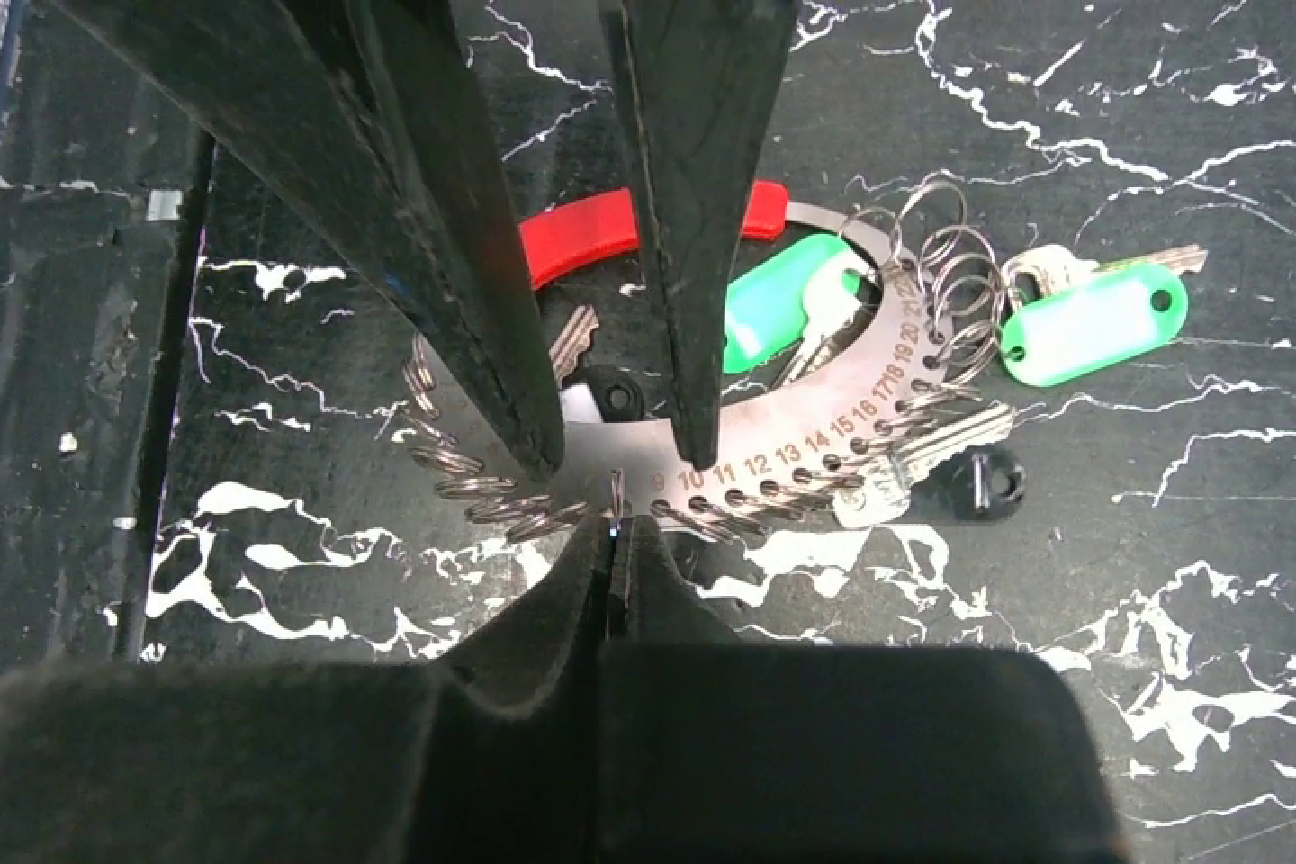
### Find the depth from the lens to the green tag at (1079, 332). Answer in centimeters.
It's 19.7 centimeters away.

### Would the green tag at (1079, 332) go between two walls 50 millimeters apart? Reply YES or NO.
YES.

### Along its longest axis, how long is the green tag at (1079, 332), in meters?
That's around 0.048 meters.

